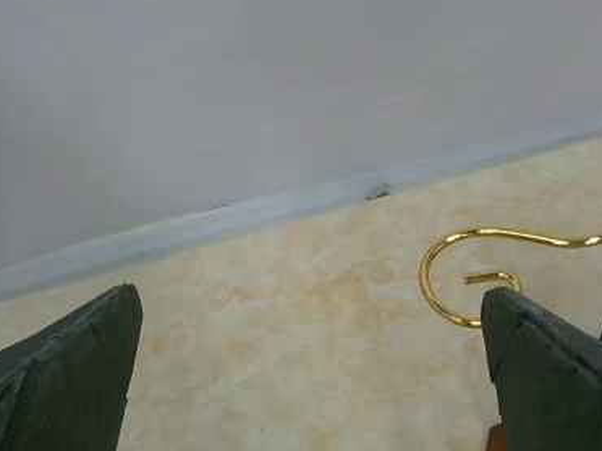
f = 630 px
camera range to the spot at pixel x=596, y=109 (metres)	0.654
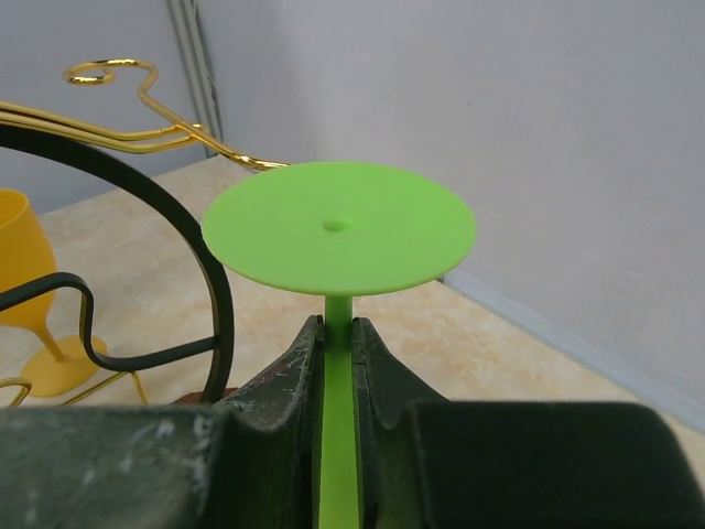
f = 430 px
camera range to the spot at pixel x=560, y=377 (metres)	0.375
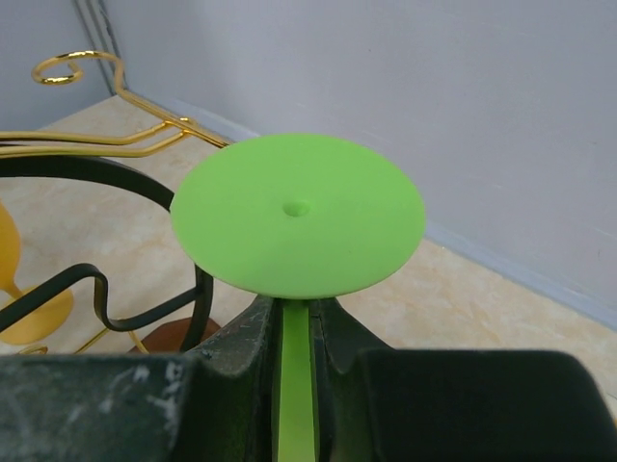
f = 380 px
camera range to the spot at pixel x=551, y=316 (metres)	0.399
